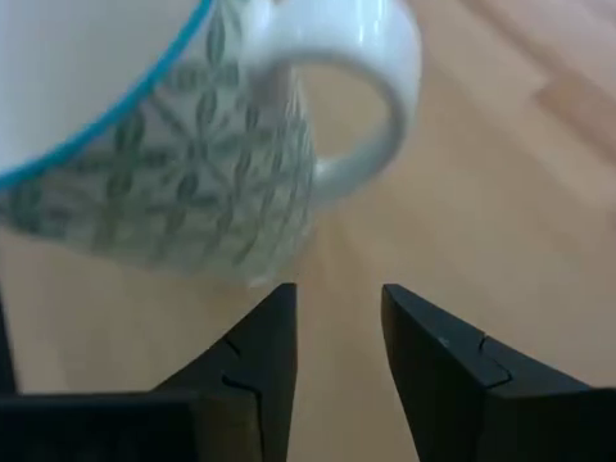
Between the spot at [53, 297] and the spot at [209, 342], the one closer to the camera is the spot at [209, 342].
Between the spot at [71, 304] and the spot at [315, 347], the one closer to the camera is the spot at [315, 347].
Between the spot at [386, 71] and the spot at [102, 284], the one closer to the camera is the spot at [386, 71].
The z-distance from the camera to the spot at [345, 209] is 21.1 cm.
As the crow flies, the spot at [71, 304] to the spot at [209, 342] is 9.1 cm.
